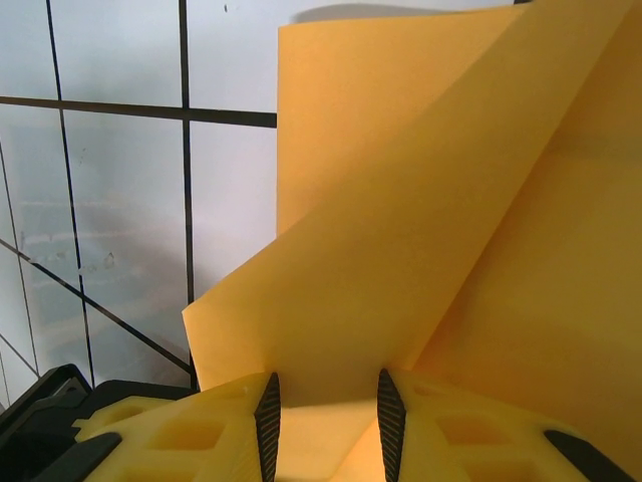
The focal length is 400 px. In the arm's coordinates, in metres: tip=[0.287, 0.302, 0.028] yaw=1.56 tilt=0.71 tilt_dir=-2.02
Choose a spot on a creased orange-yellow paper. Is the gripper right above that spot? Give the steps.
Creased orange-yellow paper: at (417, 123)
Going straight down, the gripper lands at: (346, 379)
Gap right in the picture ≈ 0.016 m
Gap up in the picture ≈ 0.060 m
Picture right, in the arm's axes = (cos(yaw), sin(yaw)) = (cos(1.56), sin(1.56)) = (0.011, 1.000)
Picture up, in the arm's axes = (-sin(yaw), cos(yaw)) = (-1.000, 0.011)
Move = gap right · picture right + gap up · picture up = 0.016 · (0.011, 1.000) + 0.060 · (-1.000, 0.011) = (-0.060, 0.017) m
Goal = tip + move = (0.287, 0.302) + (-0.060, 0.017) = (0.227, 0.319) m
Length of the move = √((-0.060)² + 0.017²) = 0.062 m
Lined up (within 0.02 m)? 0.062 ≥ 0.02, so no
